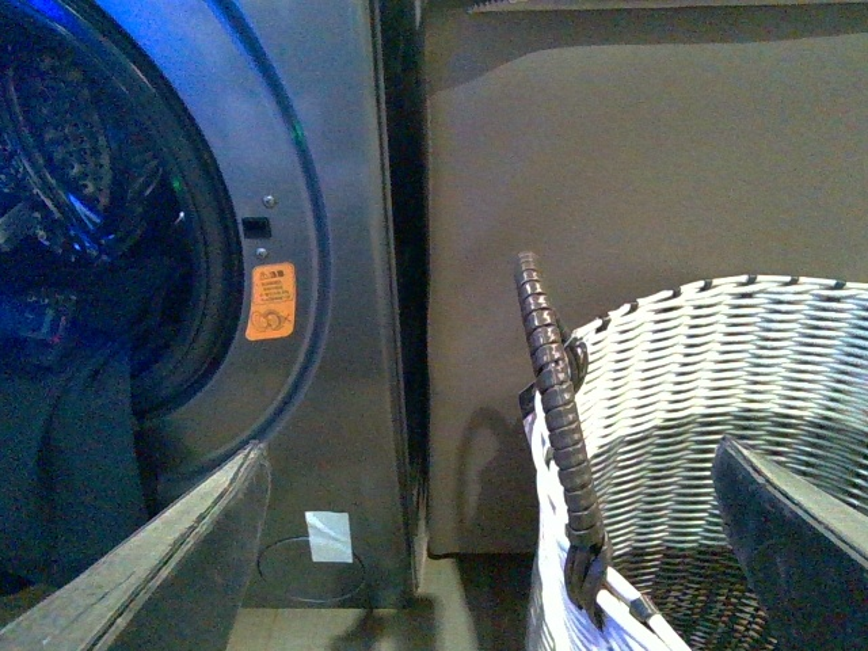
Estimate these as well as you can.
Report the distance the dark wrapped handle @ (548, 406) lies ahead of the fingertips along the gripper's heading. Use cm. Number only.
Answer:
8.1
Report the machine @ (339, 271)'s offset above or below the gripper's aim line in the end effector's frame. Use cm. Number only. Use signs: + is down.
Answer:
8.3
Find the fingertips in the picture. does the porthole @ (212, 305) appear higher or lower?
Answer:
higher
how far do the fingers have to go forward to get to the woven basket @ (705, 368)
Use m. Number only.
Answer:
0.268
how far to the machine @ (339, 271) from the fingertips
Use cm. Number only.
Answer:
29.5
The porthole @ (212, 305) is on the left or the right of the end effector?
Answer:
left
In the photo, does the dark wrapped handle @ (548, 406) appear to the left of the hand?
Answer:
no
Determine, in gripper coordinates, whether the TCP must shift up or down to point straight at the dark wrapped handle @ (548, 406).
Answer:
down
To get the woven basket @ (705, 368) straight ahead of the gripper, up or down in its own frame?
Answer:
down
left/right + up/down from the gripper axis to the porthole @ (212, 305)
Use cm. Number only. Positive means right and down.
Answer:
[-17.7, 11.7]
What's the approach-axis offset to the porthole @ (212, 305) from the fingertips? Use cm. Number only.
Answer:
28.6
